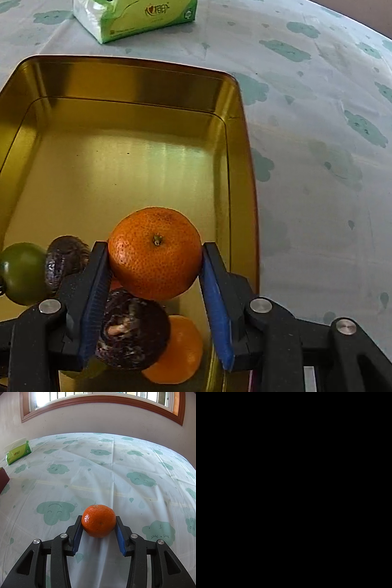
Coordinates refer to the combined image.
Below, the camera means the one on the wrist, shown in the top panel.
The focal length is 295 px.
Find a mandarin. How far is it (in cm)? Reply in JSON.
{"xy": [154, 253], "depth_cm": 10.2}
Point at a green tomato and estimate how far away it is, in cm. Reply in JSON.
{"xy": [22, 273], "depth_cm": 14.1}
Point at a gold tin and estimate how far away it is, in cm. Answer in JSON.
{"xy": [110, 90], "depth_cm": 23.9}
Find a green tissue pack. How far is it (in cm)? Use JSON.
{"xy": [134, 6], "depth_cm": 28.3}
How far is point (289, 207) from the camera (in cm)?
21.2
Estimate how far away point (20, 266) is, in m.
0.142
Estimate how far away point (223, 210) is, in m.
0.207
